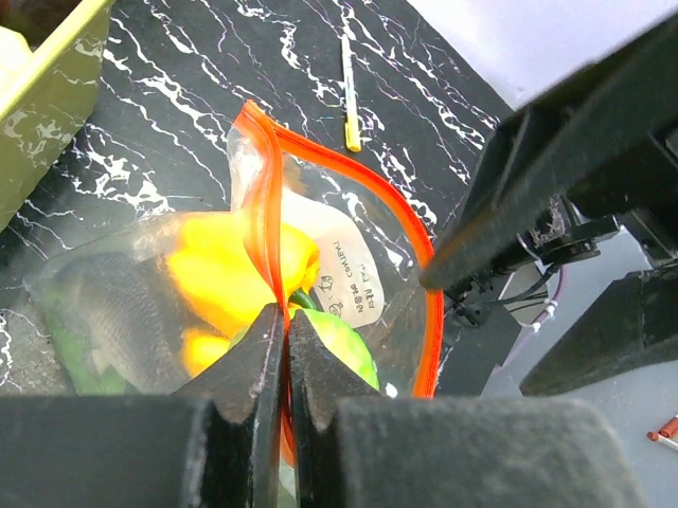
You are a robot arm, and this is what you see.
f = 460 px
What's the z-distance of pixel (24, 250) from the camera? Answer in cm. It's about 32.5 cm away.
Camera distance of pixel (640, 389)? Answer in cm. 62.3 cm from the camera.
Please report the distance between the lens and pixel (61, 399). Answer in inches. Roughly 1.3 in from the viewpoint.
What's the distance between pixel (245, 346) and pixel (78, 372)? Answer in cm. 27.5 cm
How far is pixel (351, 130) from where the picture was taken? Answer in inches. Its depth is about 20.4 in.
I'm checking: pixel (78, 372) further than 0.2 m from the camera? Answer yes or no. yes
